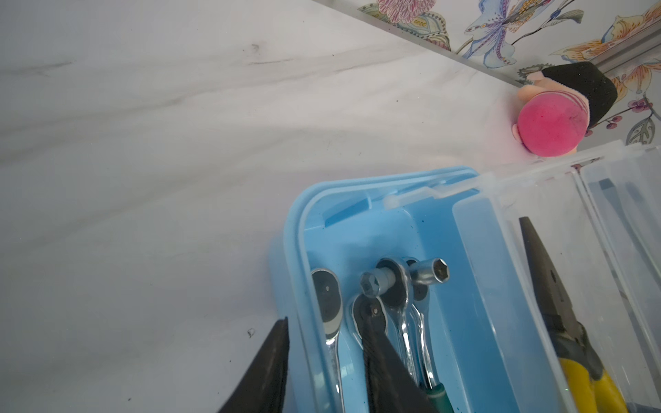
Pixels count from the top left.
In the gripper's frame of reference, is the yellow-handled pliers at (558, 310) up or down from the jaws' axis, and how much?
down by 29 millimetres
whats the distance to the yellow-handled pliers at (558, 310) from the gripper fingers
approx 146 millimetres
